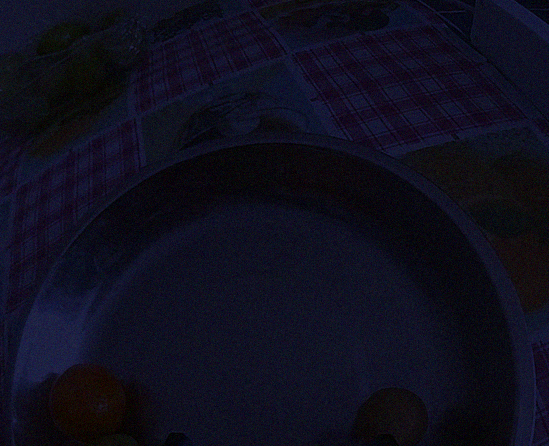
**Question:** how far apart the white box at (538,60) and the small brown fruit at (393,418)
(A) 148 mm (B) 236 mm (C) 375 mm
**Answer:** (B)

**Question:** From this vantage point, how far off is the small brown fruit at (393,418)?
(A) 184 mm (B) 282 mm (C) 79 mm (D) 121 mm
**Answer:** (D)

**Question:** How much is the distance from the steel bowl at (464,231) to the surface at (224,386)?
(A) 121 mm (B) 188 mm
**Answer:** (A)

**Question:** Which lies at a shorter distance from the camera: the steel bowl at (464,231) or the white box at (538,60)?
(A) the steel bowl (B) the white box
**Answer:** (A)

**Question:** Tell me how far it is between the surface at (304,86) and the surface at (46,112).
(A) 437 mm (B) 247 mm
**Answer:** (B)

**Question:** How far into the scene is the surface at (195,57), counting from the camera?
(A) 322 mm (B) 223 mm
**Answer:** (A)

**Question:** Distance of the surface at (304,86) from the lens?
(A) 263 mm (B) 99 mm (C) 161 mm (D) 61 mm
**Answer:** (A)

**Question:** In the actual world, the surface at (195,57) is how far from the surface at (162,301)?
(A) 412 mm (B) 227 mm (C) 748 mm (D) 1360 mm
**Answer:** (B)

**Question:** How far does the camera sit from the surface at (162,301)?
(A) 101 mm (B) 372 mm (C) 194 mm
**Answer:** (C)

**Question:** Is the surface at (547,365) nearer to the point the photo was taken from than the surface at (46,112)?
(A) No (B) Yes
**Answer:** (B)

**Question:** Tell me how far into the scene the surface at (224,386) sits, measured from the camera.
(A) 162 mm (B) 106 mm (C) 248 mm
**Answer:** (A)

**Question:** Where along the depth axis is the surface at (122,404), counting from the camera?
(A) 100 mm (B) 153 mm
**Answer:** (B)

